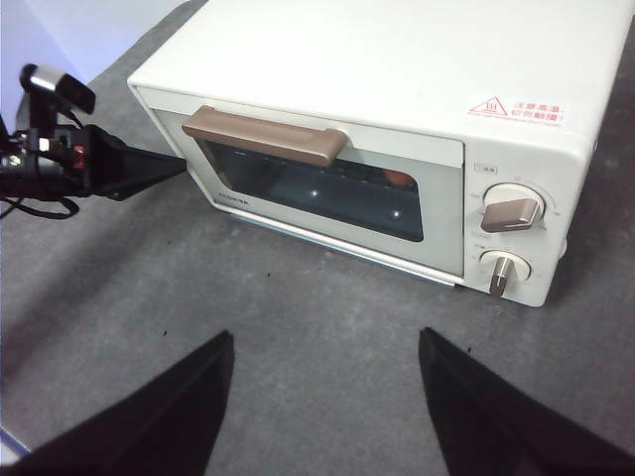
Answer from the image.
Pick the nearer of the surface at 460,403 and the surface at 4,343.
Answer: the surface at 460,403
How far are the surface at 460,403 and the surface at 4,343 from each other? Roughly is fine.
Answer: ~58 cm
How far away from the viewer does the surface at 76,329 sit? Roughly is fine.
Answer: ~49 cm
